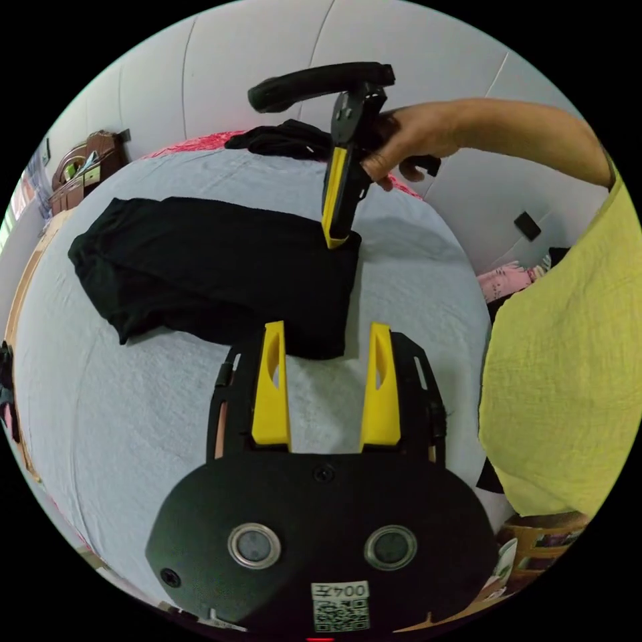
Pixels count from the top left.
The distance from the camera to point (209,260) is 19.9 cm.
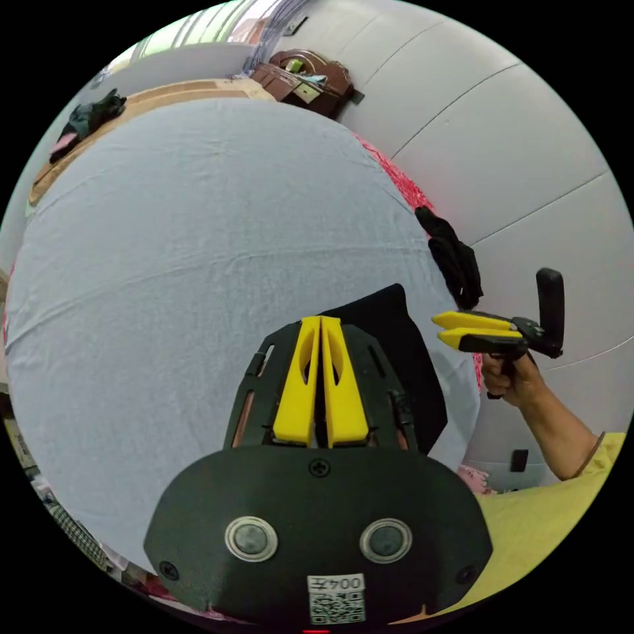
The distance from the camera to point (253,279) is 22.1 cm.
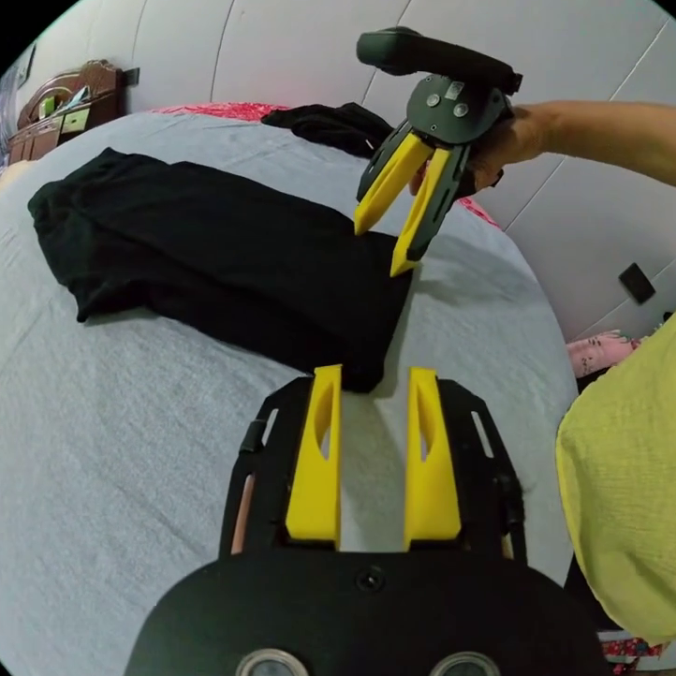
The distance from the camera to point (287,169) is 38.7 cm.
